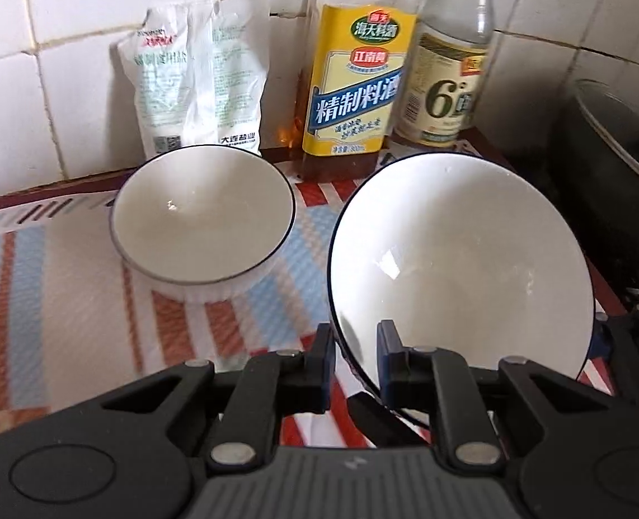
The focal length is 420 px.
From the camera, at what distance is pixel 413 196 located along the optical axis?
0.577 ft

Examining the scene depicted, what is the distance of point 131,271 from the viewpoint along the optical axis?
0.28 m

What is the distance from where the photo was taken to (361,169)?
1.182 feet

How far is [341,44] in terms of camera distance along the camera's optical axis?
260 millimetres

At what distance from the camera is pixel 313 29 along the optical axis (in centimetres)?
27.7

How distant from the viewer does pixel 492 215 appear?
7.14 inches

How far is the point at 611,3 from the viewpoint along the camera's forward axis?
1.195 feet

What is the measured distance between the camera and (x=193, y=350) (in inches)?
9.91

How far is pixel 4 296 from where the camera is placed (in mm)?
246

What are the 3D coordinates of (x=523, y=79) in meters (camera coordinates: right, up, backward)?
(0.248, 0.220, -0.435)

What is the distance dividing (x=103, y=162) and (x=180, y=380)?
1.038 feet

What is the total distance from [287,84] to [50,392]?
296 mm

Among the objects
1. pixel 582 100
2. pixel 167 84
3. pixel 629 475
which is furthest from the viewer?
pixel 582 100

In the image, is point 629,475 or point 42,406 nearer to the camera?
point 629,475

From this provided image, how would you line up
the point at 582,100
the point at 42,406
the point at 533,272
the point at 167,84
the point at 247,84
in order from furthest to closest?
the point at 582,100, the point at 247,84, the point at 167,84, the point at 42,406, the point at 533,272

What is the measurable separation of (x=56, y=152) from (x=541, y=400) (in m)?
0.38

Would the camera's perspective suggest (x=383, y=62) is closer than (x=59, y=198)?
Yes

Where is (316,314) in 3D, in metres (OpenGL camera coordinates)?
(-0.002, -0.037, -0.280)

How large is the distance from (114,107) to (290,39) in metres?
0.15

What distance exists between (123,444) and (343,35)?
27.2 centimetres

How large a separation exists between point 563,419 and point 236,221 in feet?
0.82

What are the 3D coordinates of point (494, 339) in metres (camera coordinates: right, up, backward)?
(0.080, -0.038, -0.179)

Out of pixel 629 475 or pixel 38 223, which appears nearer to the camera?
pixel 629 475
